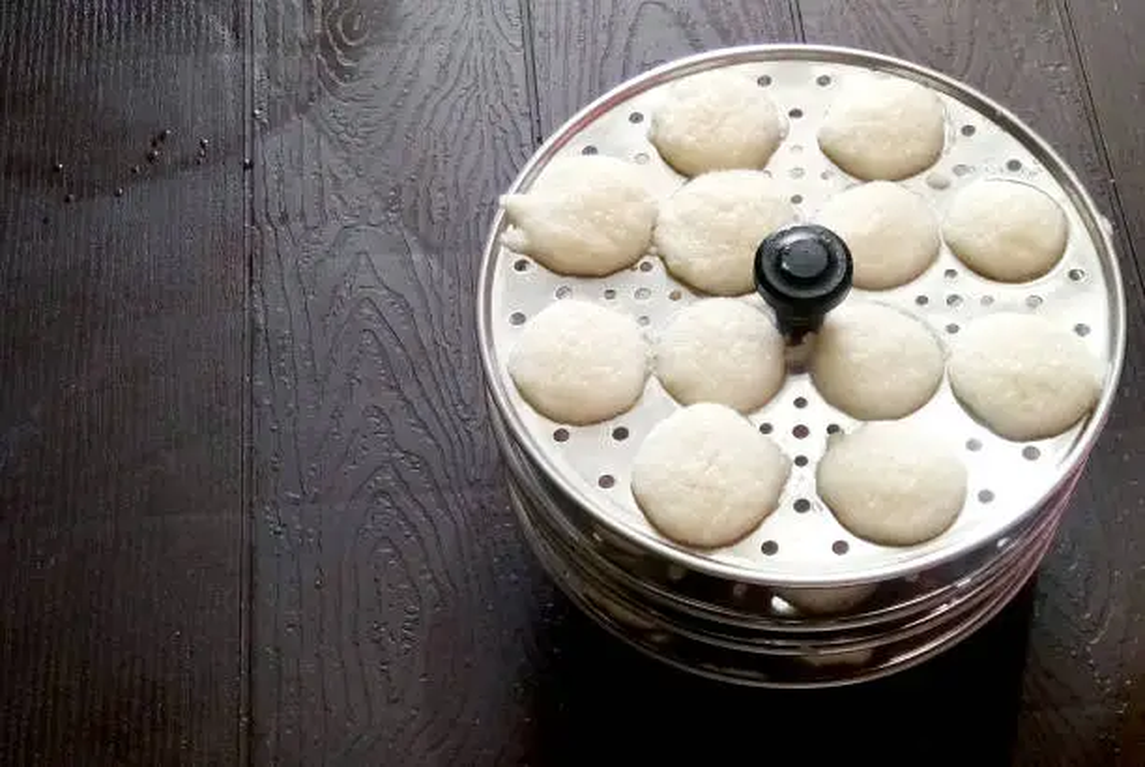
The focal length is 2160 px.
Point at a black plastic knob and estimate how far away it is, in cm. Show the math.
Pixel: (803, 277)
Edges: (794, 343), (811, 225)
Apparent size = sqrt((811 - 794)**2 + (343 - 225)**2) = 119 px
Real size ~ 4.4 cm
Distance from the camera = focal length * real size / apparent size = 2160 * 4.4 / 119 = 79.9 cm
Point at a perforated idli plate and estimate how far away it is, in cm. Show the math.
Pixel: (799, 401)
Edges: (485, 345), (1119, 300)
Apparent size = sqrt((1119 - 485)**2 + (345 - 300)**2) = 636 px
Real size ~ 24.8 cm
Distance from the camera = focal length * real size / apparent size = 2160 * 24.8 / 636 = 84.2 cm
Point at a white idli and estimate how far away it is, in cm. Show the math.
Pixel: (708, 476)
Edges: (633, 477), (788, 474)
Apparent size = sqrt((788 - 633)**2 + (477 - 474)**2) = 155 px
Real size ~ 5.8 cm
Distance from the camera = focal length * real size / apparent size = 2160 * 5.8 / 155 = 80.8 cm
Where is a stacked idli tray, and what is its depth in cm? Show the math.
Pixel: (797, 360)
Edges: (618, 635), (971, 90)
Apparent size = sqrt((971 - 618)**2 + (635 - 90)**2) = 649 px
Real size ~ 25.3 cm
Distance from the camera = focal length * real size / apparent size = 2160 * 25.3 / 649 = 84.2 cm
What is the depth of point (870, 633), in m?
0.85
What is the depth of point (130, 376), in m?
1.03
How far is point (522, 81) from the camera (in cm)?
111.0
